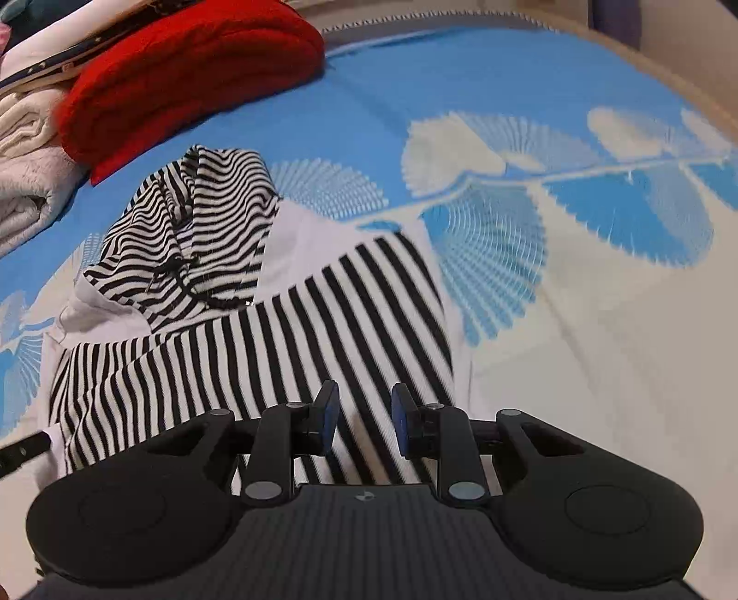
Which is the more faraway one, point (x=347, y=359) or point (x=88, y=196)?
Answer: point (x=88, y=196)
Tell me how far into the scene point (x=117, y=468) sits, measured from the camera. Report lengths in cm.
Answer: 5.2
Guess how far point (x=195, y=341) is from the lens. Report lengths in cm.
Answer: 26.3
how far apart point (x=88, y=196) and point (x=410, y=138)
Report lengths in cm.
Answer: 63.8
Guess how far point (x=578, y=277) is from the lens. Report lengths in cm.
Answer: 24.3
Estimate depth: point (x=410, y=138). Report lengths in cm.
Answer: 38.6
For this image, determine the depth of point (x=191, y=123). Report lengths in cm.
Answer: 56.8
